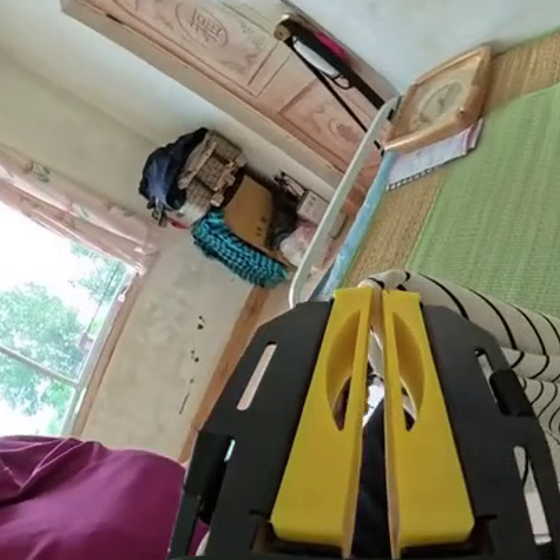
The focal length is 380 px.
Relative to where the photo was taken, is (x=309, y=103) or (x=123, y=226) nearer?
(x=309, y=103)

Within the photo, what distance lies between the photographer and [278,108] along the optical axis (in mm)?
2360

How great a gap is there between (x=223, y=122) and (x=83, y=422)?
119.66 inches

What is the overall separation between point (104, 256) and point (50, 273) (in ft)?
1.850

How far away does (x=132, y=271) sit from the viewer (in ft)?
11.886

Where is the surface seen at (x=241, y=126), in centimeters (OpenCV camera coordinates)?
(-29.9, -105.6, 259.9)

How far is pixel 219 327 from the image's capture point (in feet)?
12.860

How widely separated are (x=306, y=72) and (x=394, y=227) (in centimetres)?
117.4

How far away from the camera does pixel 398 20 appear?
3.992ft

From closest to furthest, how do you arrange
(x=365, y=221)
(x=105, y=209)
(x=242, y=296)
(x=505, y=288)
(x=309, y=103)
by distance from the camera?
(x=505, y=288)
(x=365, y=221)
(x=309, y=103)
(x=105, y=209)
(x=242, y=296)

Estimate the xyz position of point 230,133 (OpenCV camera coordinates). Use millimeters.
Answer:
(-393, -1062, 2749)

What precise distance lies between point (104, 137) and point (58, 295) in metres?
1.497

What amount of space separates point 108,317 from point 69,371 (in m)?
0.679

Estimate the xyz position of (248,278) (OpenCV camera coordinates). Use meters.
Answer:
(-0.306, -0.016, 3.696)

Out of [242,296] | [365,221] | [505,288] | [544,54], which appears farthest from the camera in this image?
[242,296]

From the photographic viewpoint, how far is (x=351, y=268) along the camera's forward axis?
4.195 ft

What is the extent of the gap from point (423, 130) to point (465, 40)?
41.9 centimetres

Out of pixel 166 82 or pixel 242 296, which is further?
pixel 242 296

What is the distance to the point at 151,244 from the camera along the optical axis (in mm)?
3560

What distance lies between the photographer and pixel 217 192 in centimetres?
280.2

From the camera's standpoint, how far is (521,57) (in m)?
0.966

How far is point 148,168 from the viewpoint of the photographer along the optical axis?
296.6 centimetres

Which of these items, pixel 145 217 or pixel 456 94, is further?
pixel 145 217
